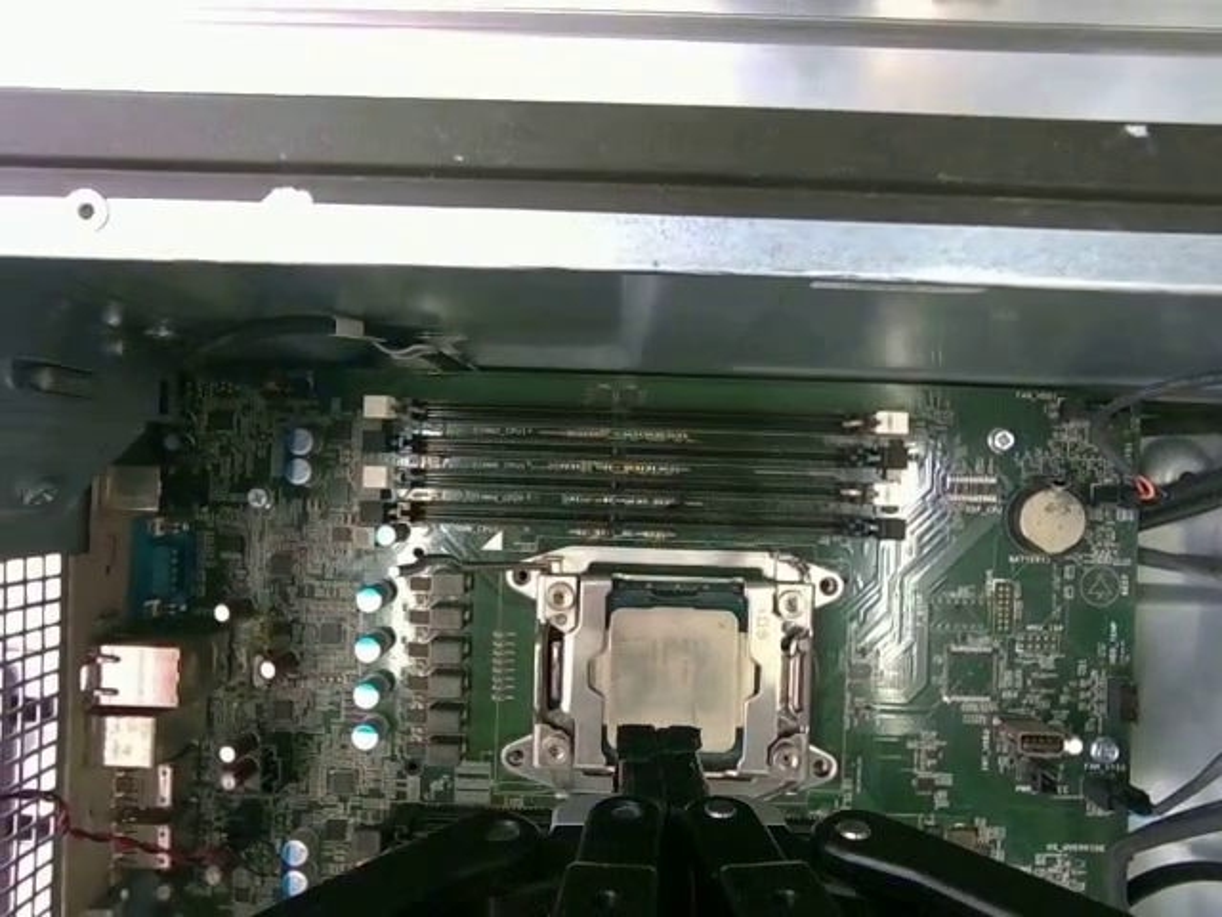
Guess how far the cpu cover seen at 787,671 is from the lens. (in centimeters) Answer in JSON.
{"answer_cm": 22.7}

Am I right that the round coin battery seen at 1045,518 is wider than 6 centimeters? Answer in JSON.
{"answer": false}

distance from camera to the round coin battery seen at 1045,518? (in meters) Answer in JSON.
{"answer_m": 0.226}

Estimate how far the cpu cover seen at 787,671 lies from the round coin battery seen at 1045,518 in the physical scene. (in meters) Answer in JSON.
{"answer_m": 0.090}

